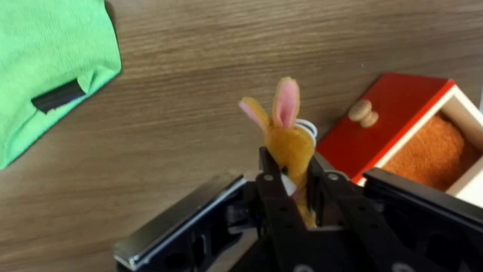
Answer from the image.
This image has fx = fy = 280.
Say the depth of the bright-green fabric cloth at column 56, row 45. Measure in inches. 10.4 in
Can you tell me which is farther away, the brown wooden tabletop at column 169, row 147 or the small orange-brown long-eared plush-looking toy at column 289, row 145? The brown wooden tabletop
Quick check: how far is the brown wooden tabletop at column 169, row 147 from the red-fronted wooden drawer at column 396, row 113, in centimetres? 23.4 cm
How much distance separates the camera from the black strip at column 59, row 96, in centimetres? 27.6 cm
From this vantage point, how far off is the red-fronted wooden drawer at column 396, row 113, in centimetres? 25.1 cm
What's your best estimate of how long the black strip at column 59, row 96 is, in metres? 0.049 m
